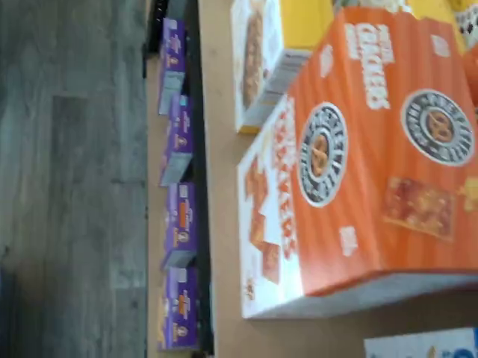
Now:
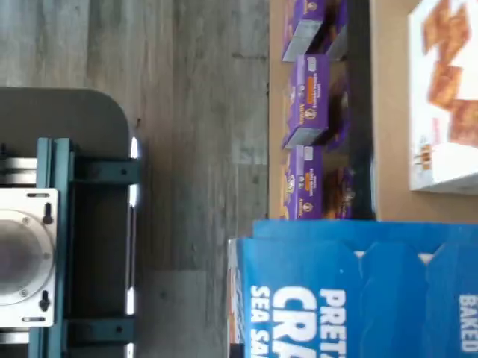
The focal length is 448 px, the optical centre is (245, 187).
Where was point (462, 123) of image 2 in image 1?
[268, 262]
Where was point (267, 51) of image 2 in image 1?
[145, 177]
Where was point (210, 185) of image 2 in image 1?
[84, 313]
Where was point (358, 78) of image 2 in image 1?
[200, 217]
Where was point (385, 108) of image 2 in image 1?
[219, 245]
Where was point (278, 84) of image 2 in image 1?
[157, 208]
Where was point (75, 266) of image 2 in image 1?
out of view
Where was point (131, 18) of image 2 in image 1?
[6, 146]
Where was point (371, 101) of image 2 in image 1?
[209, 237]
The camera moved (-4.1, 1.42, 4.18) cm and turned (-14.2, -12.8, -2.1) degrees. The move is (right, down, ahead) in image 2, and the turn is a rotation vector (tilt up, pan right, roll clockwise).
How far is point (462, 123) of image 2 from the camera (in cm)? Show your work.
In image 1: (268, 262)
Lens distortion: small
Without the rotation = (268, 262) rotated by (14.2, 12.8, 2.1) degrees = (370, 153)
Parallax in x = 370 − 462 = -92 px
Pixels from centre = 370 − 245 = 125 px
Depth = (focal length × move right − pixels from centre × move ahead) / parallax = (448 × (-4.1) − 125 × 4.18) / (-92) = (-1836.8 − 522.5) / (-92) = -2359.3 / (-92) = 25.6 cm
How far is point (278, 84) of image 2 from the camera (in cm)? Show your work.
In image 1: (157, 208)
Lens distortion: small
Without the rotation = (157, 208) rotated by (14.2, 12.8, 2.1) degrees = (259, 95)
Parallax in x = 259 − 278 = -19 px
Pixels from centre = 259 − 245 = 14 px
Depth = (focal length × move right − pixels from centre × move ahead) / parallax = (448 × (-4.1) − 14 × 4.18) / (-19) = (-1836.8 − 58.52) / (-19) = -1895.32 / (-19) = 99.8 cm
